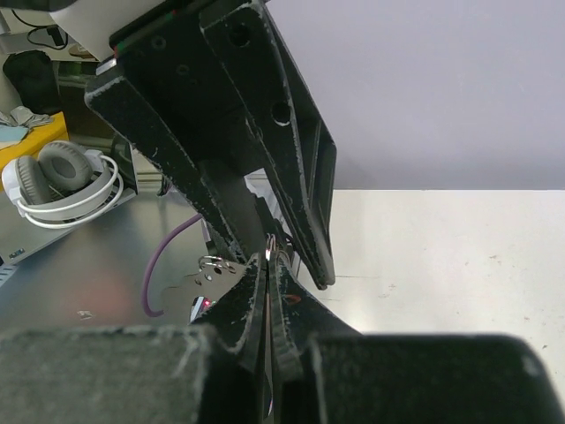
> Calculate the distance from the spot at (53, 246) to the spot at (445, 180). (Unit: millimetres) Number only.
701
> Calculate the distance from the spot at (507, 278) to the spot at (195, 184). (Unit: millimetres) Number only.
448
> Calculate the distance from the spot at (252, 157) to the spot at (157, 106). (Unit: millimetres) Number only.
49
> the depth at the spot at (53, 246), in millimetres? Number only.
637
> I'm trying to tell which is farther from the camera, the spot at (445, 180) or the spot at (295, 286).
spot at (445, 180)
